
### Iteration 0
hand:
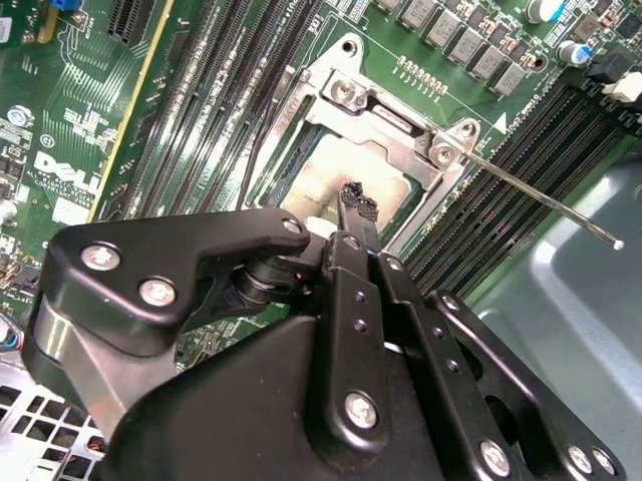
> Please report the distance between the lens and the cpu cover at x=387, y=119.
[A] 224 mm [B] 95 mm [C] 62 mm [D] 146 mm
D
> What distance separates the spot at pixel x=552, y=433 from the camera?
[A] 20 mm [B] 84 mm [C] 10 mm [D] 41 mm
B
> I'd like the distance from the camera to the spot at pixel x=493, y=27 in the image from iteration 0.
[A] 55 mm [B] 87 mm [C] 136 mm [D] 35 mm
C

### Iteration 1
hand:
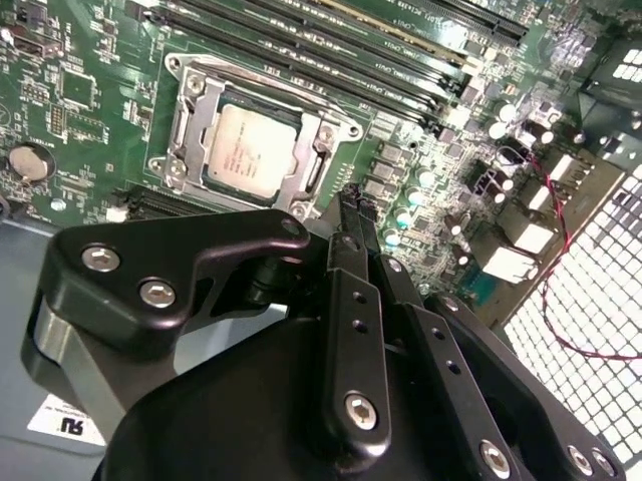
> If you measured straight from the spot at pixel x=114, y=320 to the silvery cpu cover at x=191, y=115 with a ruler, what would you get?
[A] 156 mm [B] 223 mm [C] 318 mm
A
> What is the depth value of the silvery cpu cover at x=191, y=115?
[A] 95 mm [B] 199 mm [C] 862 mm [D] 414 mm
B
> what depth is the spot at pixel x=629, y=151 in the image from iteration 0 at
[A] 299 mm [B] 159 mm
B
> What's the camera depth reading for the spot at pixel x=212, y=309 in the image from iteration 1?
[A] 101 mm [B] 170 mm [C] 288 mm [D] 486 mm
A
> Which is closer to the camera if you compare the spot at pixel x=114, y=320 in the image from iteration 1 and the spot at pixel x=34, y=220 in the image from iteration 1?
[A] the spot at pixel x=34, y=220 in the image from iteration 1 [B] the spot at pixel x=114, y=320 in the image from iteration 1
B
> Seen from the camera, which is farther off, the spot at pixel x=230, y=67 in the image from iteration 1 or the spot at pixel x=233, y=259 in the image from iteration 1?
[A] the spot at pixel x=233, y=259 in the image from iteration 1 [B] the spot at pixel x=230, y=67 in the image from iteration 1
B
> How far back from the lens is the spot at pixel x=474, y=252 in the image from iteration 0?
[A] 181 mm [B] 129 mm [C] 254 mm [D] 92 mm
A
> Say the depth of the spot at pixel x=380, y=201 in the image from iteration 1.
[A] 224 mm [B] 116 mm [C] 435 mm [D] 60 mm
A
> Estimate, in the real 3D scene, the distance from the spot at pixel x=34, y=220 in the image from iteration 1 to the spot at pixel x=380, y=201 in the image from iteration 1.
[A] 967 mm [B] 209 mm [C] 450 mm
B
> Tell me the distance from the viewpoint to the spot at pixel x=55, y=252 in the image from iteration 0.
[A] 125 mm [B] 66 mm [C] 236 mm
B
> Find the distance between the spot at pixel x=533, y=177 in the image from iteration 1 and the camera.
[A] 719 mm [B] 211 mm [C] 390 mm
B
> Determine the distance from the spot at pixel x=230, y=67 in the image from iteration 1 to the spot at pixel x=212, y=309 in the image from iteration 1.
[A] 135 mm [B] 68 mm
A
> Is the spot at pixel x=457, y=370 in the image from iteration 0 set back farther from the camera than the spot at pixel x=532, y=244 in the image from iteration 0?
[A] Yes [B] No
B
